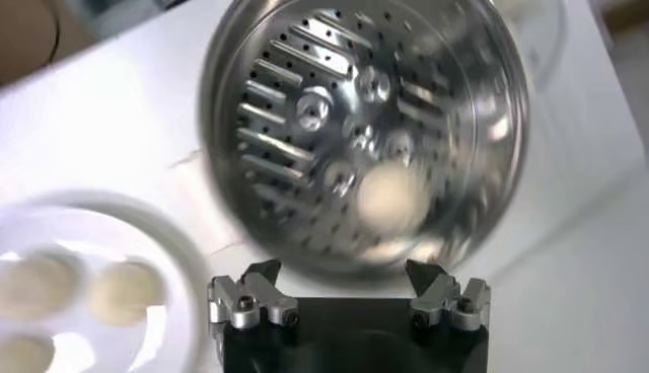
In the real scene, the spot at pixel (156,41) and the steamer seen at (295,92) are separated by 24.7 centimetres, point to point.
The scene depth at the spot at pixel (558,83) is 59.5 centimetres.
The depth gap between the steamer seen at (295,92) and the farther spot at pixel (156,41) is 9.9 centimetres.
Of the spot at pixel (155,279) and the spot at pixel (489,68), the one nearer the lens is the spot at pixel (489,68).
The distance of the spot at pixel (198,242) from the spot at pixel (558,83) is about 67.0 centimetres.
